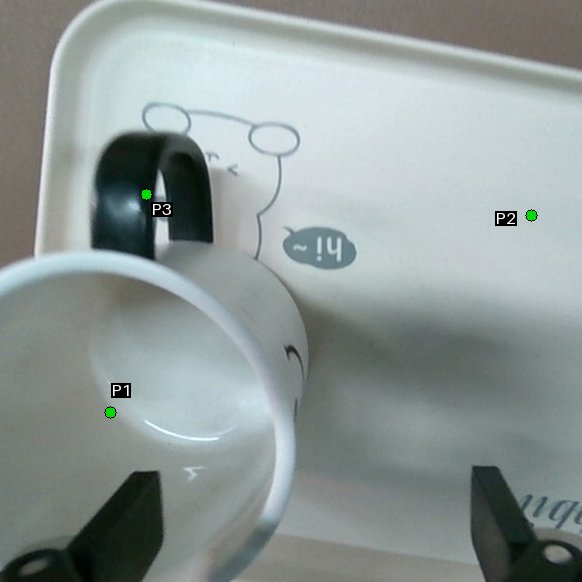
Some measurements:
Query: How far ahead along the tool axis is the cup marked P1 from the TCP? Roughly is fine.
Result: ~37 mm.
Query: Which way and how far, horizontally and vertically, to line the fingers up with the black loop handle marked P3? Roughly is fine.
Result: Left 43 mm, up 85 mm.
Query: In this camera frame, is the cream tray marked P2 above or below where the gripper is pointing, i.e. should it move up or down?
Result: Up.
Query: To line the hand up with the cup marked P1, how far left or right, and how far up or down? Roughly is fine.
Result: Left 79 mm, up 9 mm.
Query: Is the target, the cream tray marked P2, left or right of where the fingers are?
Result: Right.
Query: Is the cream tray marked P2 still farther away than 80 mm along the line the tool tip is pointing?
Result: No.
